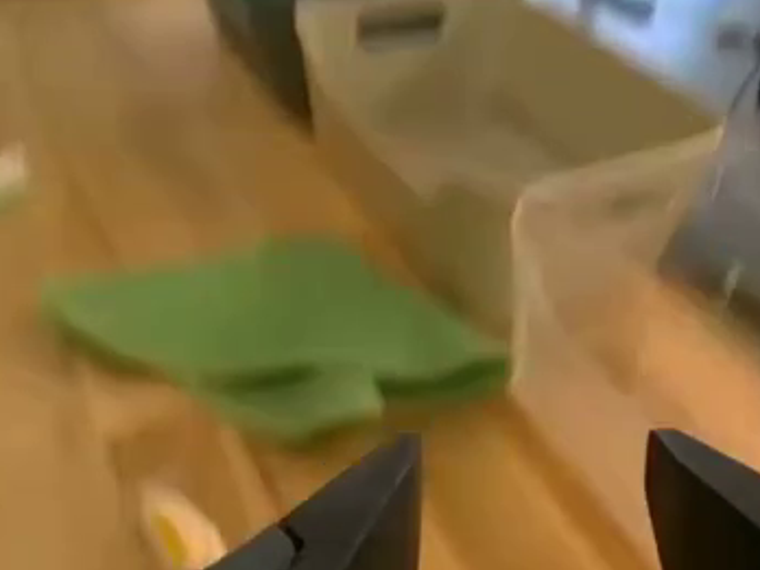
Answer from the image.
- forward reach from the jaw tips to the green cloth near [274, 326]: 17.4 centimetres
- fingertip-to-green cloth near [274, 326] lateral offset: left 9.5 centimetres
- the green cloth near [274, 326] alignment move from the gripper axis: left 9.5 centimetres, then down 4.2 centimetres
